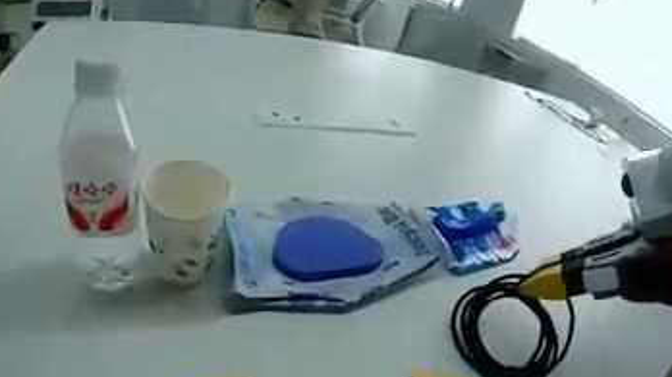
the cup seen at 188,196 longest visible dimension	9.6 centimeters
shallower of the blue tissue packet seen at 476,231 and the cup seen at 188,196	The cup
